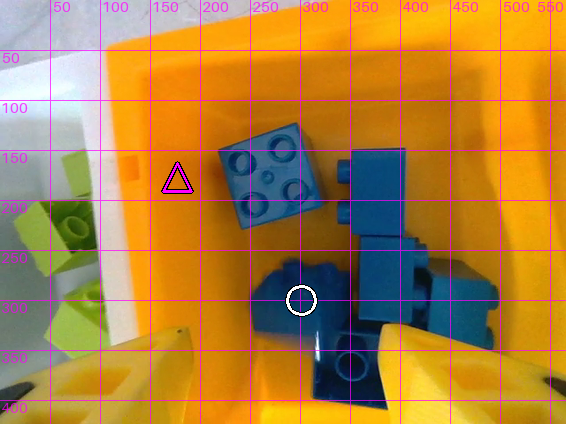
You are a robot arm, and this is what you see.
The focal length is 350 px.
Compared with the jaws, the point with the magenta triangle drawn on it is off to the left.
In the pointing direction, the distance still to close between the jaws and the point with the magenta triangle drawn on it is 3.4 centimetres.
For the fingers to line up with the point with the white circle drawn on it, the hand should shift 0.7 centimetres right.
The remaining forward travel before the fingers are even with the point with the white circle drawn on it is 3.8 centimetres.
